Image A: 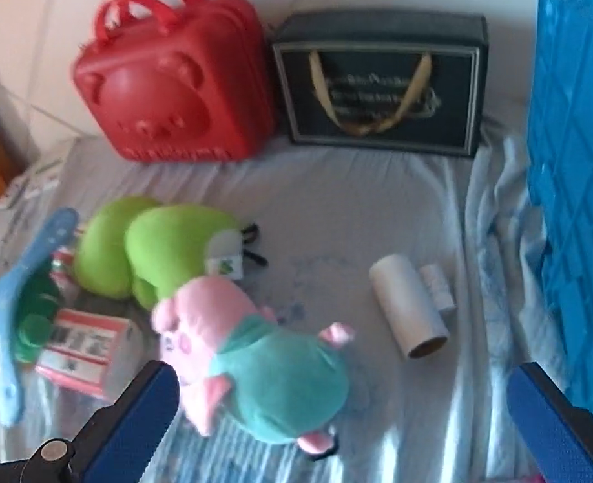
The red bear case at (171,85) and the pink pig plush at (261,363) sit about thirty-seven centimetres from each other.
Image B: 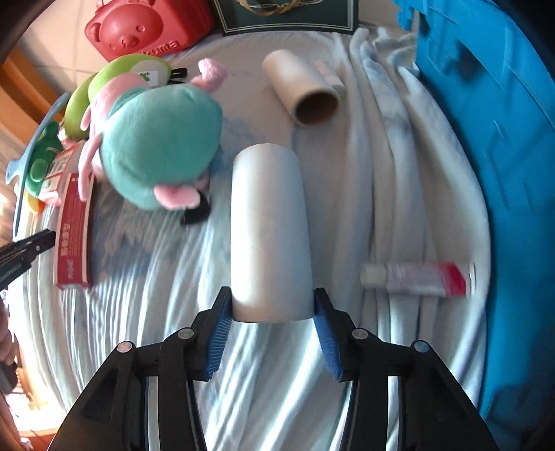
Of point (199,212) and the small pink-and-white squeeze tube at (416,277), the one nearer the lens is the small pink-and-white squeeze tube at (416,277).
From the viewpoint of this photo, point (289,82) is fifteen centimetres away.
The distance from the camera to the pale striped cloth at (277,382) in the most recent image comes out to eleven centimetres.
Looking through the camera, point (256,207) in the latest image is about eleven centimetres away.
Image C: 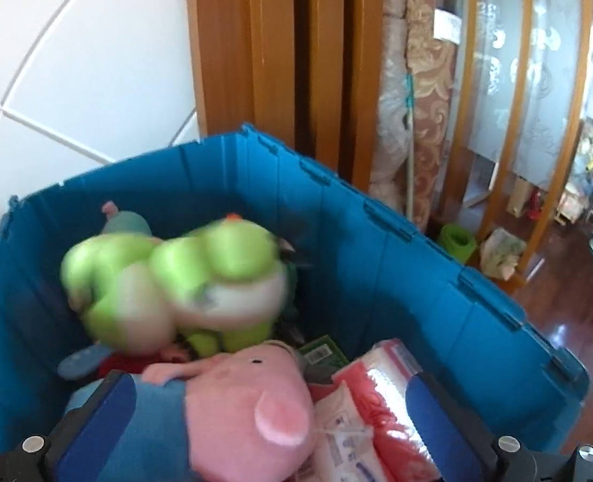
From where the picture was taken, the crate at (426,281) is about twenty-six centimetres away.
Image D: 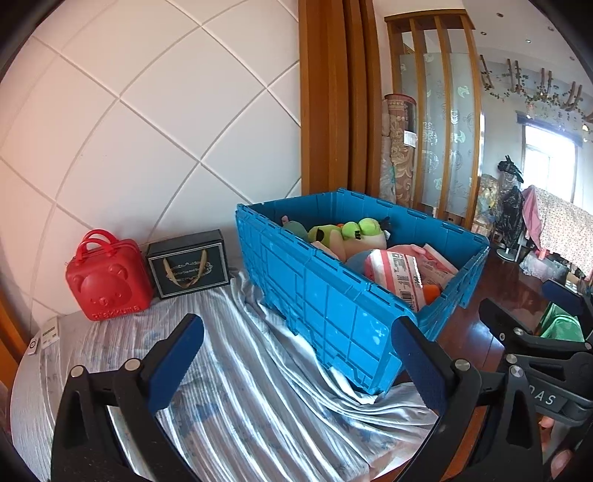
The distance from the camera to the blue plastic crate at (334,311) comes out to thirty-four centimetres.
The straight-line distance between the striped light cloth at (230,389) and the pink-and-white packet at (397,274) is forty-two centimetres.
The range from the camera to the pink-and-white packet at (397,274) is thirty-two centimetres.
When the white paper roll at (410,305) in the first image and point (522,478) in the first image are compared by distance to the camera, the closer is point (522,478) in the first image.
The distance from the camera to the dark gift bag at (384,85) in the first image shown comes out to forty-seven centimetres.
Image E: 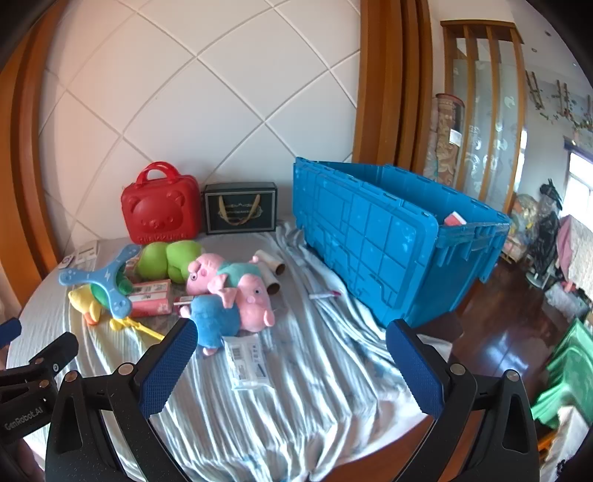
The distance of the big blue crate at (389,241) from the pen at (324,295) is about twenty-six centimetres.
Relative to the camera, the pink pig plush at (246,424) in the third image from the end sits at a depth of sixteen centimetres.
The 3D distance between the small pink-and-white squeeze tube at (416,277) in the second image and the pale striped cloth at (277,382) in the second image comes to eleven centimetres.
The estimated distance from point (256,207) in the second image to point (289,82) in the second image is thirteen centimetres.
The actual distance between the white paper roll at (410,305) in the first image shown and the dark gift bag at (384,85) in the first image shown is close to twenty-eight centimetres.
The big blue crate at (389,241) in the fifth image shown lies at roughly thirty-six centimetres from the camera.
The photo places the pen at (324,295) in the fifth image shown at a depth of fifty-seven centimetres.
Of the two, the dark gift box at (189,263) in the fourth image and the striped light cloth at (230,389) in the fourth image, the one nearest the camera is the striped light cloth.
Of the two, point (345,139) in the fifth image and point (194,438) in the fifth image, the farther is point (345,139) in the fifth image.
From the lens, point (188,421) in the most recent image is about twenty-seven centimetres away.
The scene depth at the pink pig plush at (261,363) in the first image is thirty centimetres.
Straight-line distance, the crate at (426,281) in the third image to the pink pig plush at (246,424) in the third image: nineteen centimetres.
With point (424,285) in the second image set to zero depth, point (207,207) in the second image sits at five centimetres.
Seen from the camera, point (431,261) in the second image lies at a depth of eleven centimetres.
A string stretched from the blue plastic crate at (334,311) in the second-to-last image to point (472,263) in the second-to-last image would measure twenty-eight centimetres.
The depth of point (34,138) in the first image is eighty-one centimetres.
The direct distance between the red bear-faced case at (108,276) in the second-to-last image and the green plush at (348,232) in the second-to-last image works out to seventy-one centimetres.
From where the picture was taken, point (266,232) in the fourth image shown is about forty-nine centimetres away.
